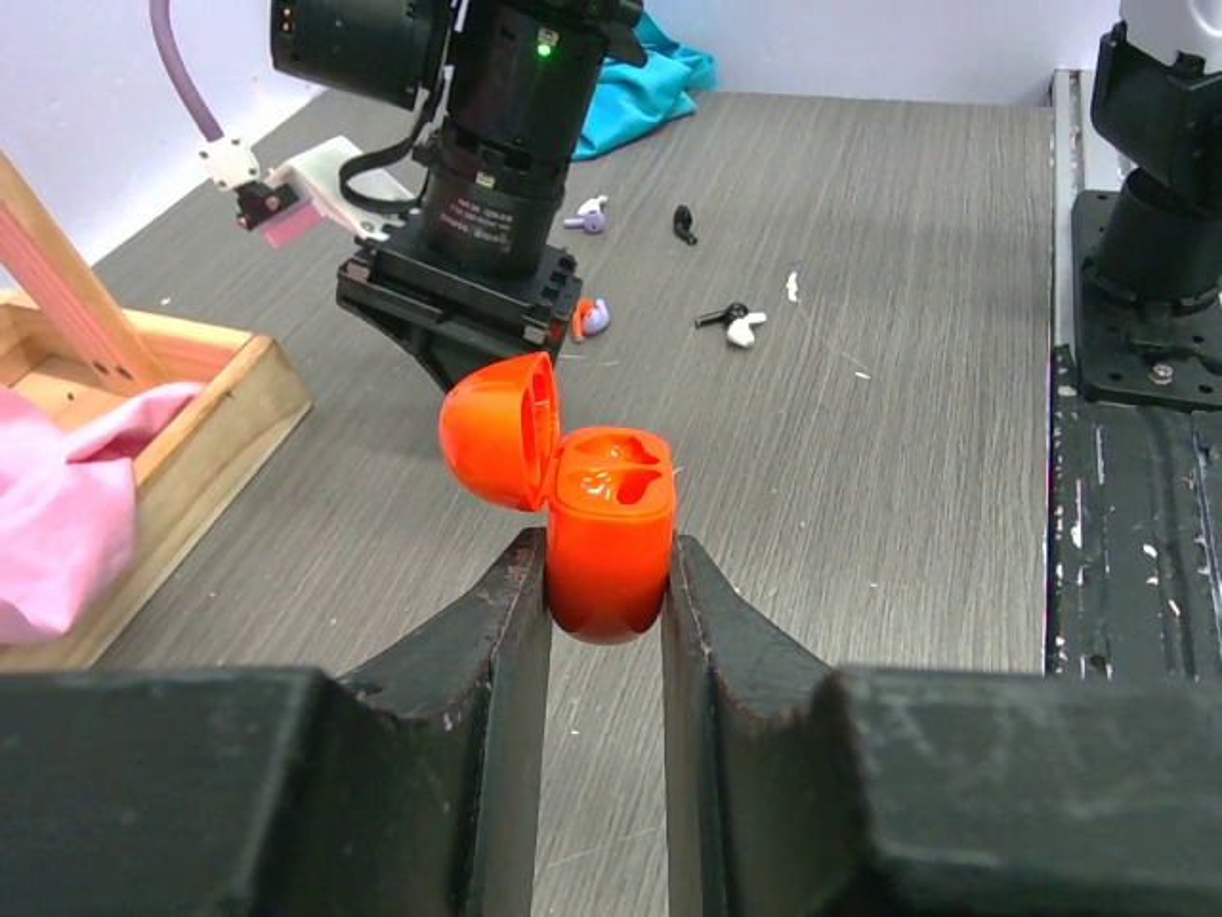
To pick up the lid, how wide is it across (centimetres)? Just the number. -> 2.0
For the log: distance between the orange-red charging case @ 604,478 and the lid @ 503,411 (centimetres)? Just the number. -> 2.0
